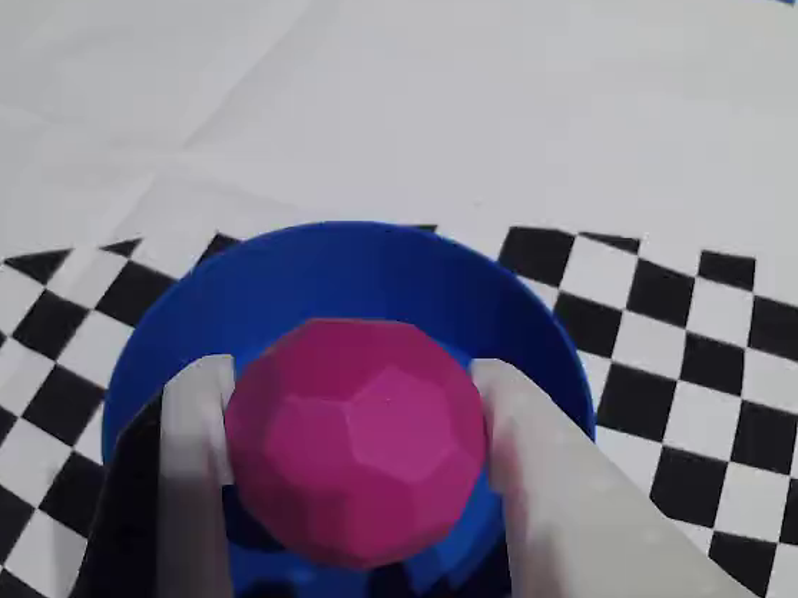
From this vantage point, how far off is the pink ball? I need it in cm.
9.5

Planning a pinch grasp on the pink ball: how wide is it? I need it in cm.
3.5

